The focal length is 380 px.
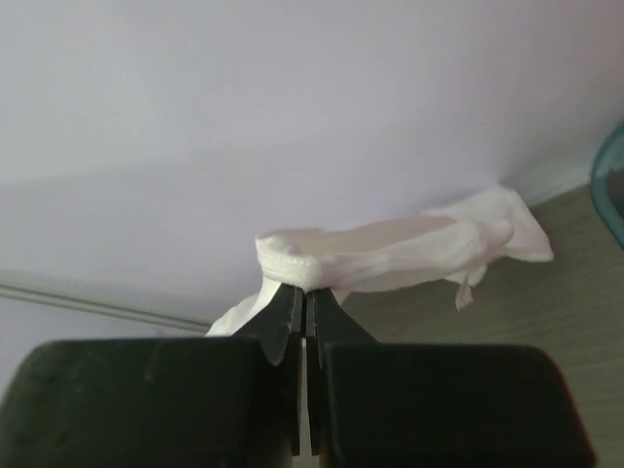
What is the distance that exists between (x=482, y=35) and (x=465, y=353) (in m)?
0.357

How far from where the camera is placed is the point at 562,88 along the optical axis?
35.9cm

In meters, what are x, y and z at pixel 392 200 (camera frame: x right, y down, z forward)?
(0.108, -0.045, 0.521)

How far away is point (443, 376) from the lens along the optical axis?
3.3cm

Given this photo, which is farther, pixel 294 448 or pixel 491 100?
pixel 491 100

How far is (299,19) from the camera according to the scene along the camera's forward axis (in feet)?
1.008

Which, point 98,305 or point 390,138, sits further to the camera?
point 98,305

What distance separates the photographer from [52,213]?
1.855 ft

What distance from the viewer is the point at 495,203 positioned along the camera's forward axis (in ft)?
1.543

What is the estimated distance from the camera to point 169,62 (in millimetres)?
341

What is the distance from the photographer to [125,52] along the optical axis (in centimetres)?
33.1

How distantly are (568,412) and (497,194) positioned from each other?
496 mm

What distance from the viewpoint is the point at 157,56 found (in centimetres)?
33.5

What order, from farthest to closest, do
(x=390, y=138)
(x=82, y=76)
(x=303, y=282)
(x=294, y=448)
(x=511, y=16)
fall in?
(x=390, y=138), (x=82, y=76), (x=511, y=16), (x=303, y=282), (x=294, y=448)

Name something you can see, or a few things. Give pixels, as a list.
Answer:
- white hem [322,258]

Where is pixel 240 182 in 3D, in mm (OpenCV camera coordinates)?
(-95, -66, 497)

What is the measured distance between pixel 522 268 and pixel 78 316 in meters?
0.914

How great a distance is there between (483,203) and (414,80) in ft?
0.664
